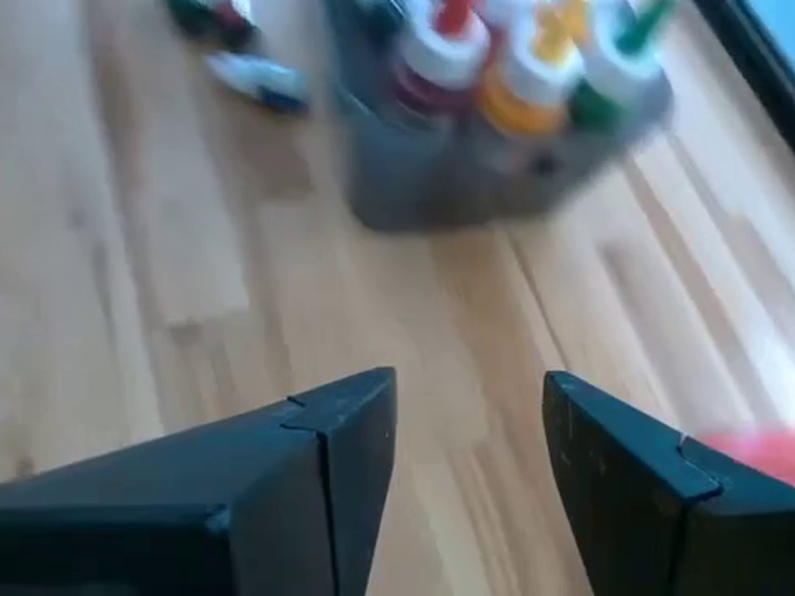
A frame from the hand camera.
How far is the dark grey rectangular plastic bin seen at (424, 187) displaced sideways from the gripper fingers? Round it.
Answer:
Left by 1 centimetre.
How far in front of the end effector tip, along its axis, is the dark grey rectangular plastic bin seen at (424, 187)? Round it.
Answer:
Approximately 15 centimetres.
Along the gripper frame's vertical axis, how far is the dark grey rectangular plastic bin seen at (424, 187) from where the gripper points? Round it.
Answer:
Up by 2 centimetres.
